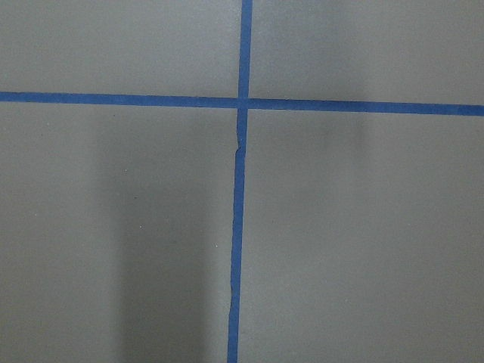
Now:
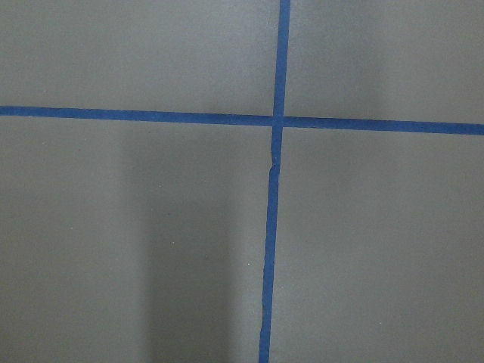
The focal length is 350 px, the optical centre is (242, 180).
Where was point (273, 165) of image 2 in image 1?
[238, 147]
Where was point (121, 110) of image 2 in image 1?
[84, 94]
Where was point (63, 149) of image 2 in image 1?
[25, 134]
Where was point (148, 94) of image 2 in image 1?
[112, 77]
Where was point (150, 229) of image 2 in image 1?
[117, 214]
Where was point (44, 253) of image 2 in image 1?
[8, 241]
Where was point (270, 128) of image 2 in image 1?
[235, 110]
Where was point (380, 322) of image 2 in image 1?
[346, 299]
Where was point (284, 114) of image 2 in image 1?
[249, 96]
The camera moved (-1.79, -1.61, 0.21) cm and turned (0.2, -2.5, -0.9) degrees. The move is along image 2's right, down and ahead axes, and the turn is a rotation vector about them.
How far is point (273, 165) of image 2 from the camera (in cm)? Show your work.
In image 1: (238, 147)
Lens distortion: small
Without the rotation = (238, 147) rotated by (-0.2, 2.5, 0.9) degrees = (254, 148)
Parallax in x = 254 - 273 = -19 px
Pixels from centre = 254 - 242 = 12 px
Depth = (focal length · move right - pixels from centre · move ahead) / parallax = (350 · (-1.79) - 12 · 0.21) / (-19) = (-626.5 - 2.52) / (-19) = -629.02 / (-19) = 33.1 cm
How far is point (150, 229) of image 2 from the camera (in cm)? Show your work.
In image 1: (117, 214)
Lens distortion: small
Without the rotation = (117, 214) rotated by (-0.2, 2.5, 0.9) degrees = (133, 213)
Parallax in x = 133 - 150 = -17 px
Pixels from centre = 133 - 242 = -109 px
Depth = (focal length · move right - pixels from centre · move ahead) / parallax = (350 · (-1.79) - (-109) · 0.21) / (-17) = (-626.5 - (-22.89)) / (-17) = -603.61 / (-17) = 35.5 cm
